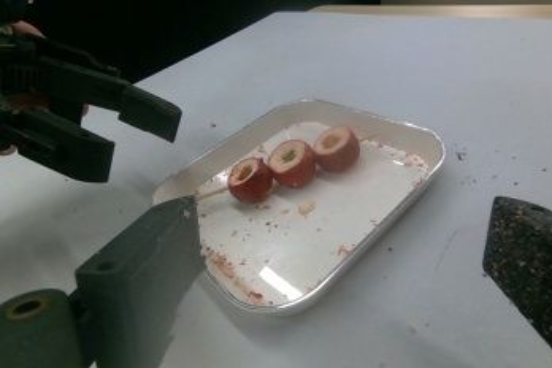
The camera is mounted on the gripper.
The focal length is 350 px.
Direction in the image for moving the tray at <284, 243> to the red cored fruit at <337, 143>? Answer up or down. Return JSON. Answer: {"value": "up"}
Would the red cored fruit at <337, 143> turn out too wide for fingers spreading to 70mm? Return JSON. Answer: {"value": false}
